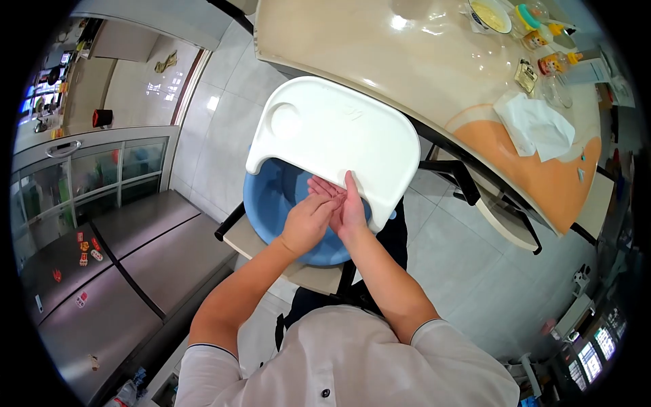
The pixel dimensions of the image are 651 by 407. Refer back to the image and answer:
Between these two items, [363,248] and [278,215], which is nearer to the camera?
[363,248]

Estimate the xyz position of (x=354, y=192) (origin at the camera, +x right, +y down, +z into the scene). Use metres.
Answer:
(0.049, -0.017, 0.416)

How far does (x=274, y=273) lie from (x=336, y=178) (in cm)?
23.3

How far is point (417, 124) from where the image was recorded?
49.2cm

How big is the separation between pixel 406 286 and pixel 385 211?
0.171 m

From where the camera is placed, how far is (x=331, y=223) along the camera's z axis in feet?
1.485

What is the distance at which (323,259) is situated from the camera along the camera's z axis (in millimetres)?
527

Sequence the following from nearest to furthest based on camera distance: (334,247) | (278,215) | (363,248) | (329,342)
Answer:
(329,342) < (363,248) < (334,247) < (278,215)

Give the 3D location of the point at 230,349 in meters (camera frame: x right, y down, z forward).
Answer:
(-0.172, 0.259, 0.263)

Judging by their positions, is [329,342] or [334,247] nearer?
[329,342]

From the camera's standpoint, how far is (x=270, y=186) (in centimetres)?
59.8

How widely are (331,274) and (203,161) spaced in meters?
1.238

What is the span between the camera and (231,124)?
114.7 cm

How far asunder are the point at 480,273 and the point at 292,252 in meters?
1.501

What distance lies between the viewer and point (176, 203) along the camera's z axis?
4.517ft

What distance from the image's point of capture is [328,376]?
18.1 centimetres

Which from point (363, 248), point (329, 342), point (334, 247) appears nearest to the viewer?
point (329, 342)

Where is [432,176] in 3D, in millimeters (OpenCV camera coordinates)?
(596, -139, 1098)

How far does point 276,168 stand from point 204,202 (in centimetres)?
108.3

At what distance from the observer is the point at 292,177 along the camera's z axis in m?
0.619

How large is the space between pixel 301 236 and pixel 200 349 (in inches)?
10.86

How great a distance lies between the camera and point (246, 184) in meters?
0.500

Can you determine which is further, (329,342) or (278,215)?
(278,215)
